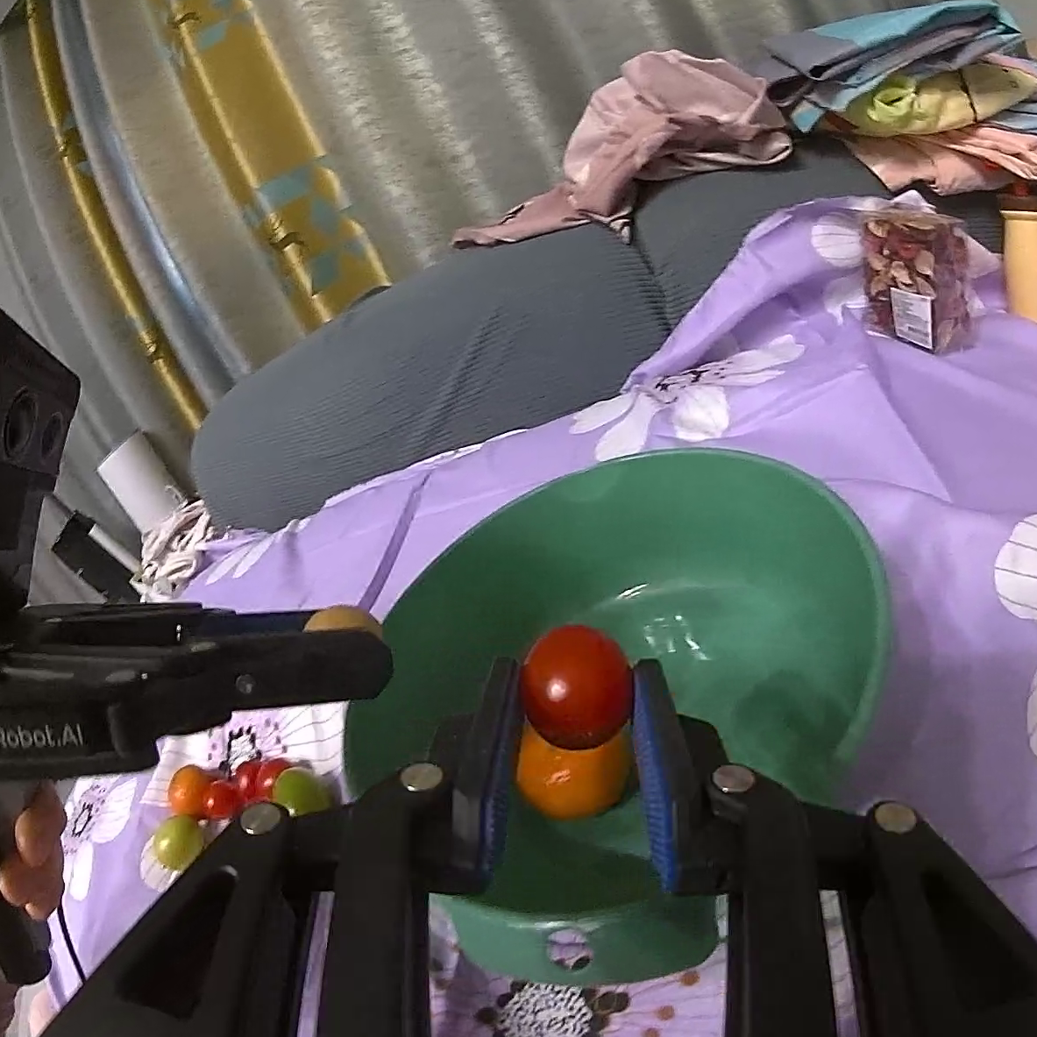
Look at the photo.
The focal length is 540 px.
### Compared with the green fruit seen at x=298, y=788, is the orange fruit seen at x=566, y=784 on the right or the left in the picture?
right

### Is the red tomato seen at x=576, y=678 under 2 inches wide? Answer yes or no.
yes

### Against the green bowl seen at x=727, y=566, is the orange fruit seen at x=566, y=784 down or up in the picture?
down

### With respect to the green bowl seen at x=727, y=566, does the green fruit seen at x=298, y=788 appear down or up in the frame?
down

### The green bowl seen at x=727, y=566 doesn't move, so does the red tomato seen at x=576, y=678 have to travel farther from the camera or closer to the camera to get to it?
farther

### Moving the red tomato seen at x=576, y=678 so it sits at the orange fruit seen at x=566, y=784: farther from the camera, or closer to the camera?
farther

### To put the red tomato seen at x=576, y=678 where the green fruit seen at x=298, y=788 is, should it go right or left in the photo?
left

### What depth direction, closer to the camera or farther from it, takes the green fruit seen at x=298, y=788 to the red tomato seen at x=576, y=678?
closer

